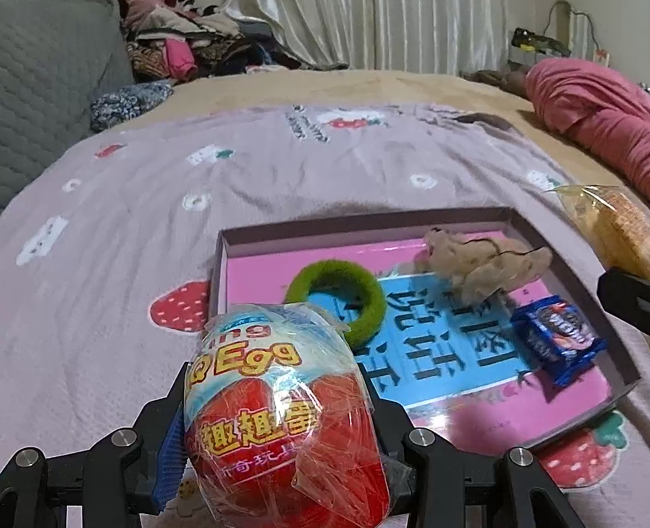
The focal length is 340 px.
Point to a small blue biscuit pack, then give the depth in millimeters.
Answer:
(558, 338), 202 millimeters

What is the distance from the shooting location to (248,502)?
0.063 m

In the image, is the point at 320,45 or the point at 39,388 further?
the point at 320,45

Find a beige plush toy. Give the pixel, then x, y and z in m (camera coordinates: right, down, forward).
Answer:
(483, 262), at (0.118, -0.002, 0.237)

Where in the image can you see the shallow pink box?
[226, 256]

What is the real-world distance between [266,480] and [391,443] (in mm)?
31

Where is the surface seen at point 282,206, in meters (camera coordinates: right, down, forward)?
(-0.043, -0.060, 0.352)

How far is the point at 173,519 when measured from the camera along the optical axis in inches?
5.14

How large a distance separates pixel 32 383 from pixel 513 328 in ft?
1.208

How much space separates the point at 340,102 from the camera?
779 mm

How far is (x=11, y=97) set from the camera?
0.462 m

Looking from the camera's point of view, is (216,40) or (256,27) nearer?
(216,40)

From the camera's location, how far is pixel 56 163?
509 millimetres

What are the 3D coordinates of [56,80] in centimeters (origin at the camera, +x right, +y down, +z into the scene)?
(-71.0, -52.9, 63.0)

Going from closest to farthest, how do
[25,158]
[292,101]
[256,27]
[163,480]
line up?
[163,480]
[25,158]
[292,101]
[256,27]

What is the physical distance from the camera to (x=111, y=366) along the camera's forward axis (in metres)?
0.202

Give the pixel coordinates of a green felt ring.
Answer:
[338, 299]

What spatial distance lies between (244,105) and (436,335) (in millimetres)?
790

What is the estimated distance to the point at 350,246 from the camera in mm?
313

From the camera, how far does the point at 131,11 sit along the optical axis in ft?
3.759

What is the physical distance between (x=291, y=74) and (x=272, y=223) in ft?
3.716
